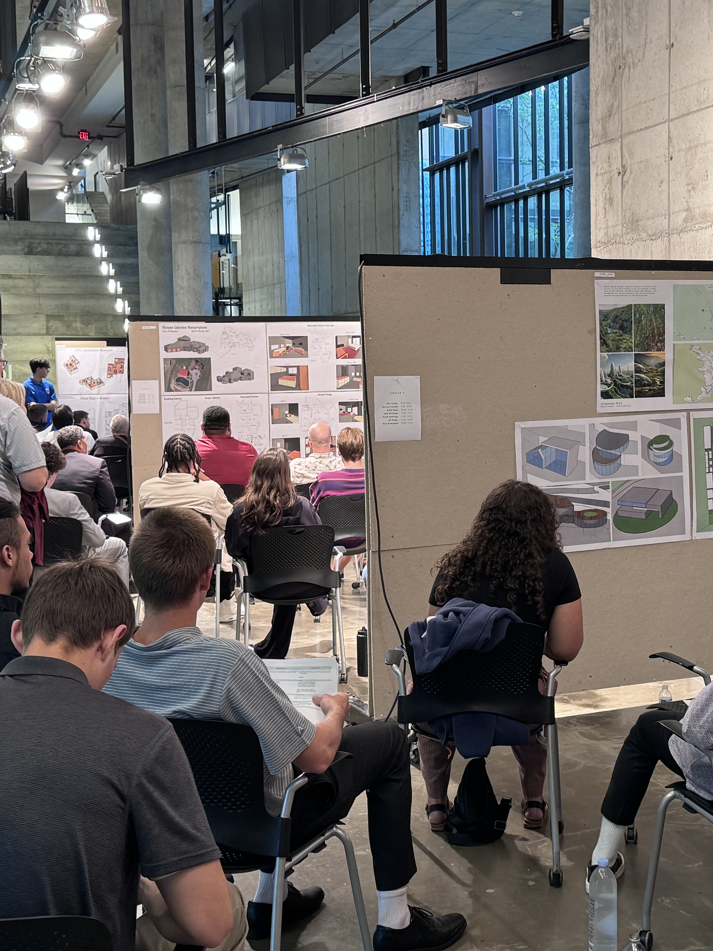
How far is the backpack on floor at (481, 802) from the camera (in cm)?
351.4
